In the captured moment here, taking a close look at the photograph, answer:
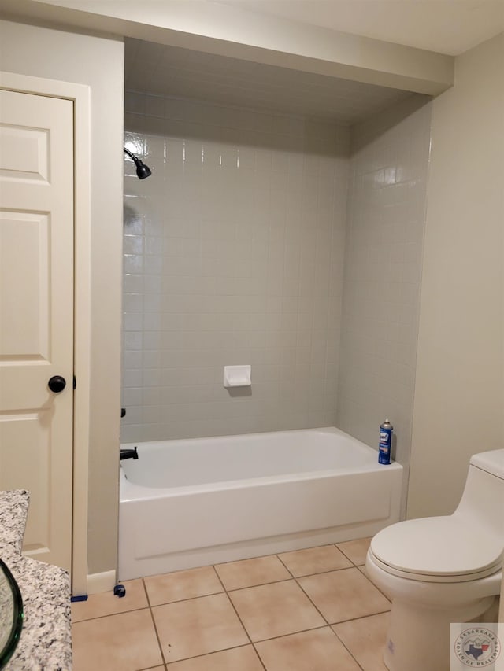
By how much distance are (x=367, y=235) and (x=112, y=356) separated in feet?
5.91

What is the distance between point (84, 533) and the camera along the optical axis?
2139 mm

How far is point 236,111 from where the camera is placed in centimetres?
297

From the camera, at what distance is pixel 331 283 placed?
333cm

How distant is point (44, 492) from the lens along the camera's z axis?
208 cm

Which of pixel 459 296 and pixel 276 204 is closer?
pixel 459 296

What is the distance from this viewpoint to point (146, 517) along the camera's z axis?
2.28m

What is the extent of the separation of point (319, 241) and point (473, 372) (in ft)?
4.59

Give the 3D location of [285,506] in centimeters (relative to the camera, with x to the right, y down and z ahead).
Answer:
(17, 88, 253)

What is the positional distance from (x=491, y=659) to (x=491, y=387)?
40.7 inches

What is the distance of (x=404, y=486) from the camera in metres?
2.75

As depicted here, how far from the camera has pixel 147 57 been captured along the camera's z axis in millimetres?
2375

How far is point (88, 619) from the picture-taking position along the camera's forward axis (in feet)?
6.62

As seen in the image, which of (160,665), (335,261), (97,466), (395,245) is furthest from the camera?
(335,261)

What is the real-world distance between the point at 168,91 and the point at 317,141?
99 centimetres

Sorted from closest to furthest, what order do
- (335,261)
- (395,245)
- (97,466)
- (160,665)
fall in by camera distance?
(160,665) < (97,466) < (395,245) < (335,261)

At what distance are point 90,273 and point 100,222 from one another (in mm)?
215

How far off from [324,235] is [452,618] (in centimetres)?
228

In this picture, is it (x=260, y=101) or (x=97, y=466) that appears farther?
(x=260, y=101)

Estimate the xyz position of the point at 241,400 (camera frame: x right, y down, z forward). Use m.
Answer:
(-0.07, 0.42, 3.19)

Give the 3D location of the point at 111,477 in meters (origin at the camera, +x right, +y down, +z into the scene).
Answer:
(-0.62, 0.63, 2.17)

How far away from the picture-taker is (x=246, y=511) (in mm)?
2453

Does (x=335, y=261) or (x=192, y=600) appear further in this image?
(x=335, y=261)
